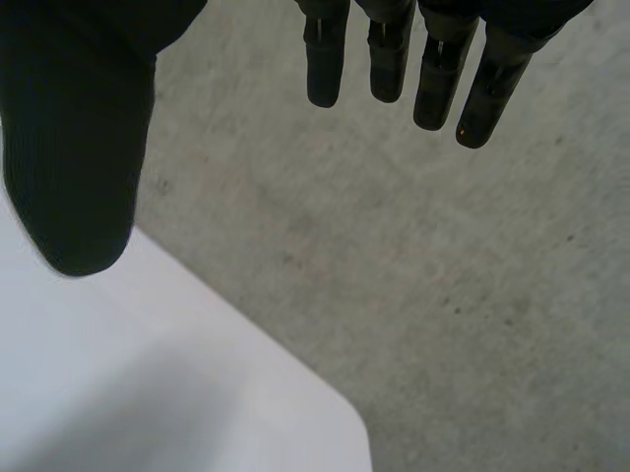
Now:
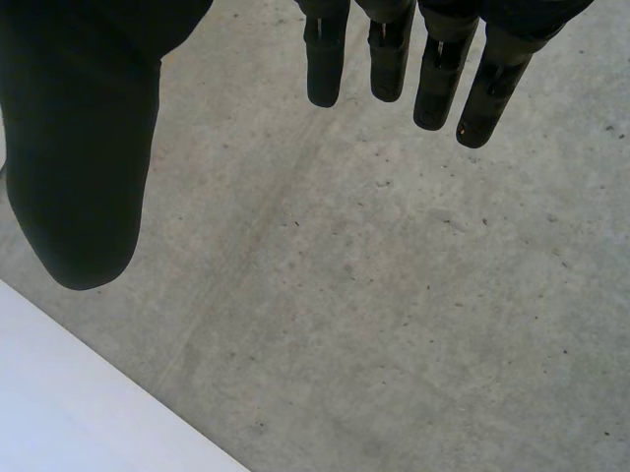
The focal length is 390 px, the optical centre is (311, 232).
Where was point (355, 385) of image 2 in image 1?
[294, 147]
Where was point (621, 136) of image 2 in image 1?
out of view
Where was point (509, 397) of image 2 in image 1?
[477, 186]
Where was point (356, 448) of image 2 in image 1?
[282, 224]
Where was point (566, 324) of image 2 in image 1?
[571, 107]
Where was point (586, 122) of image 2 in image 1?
out of view
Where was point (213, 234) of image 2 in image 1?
out of view
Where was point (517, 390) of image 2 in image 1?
[489, 179]
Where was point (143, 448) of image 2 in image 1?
out of view
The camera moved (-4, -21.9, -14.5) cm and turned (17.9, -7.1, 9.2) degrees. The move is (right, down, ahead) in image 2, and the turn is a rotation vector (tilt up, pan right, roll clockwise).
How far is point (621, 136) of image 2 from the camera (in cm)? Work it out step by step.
Same point in image 1: out of view, so can't triangulate
Depth: about 65.7 cm
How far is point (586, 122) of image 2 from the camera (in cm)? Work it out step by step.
Same point in image 1: out of view, so can't triangulate
Depth: about 66.9 cm
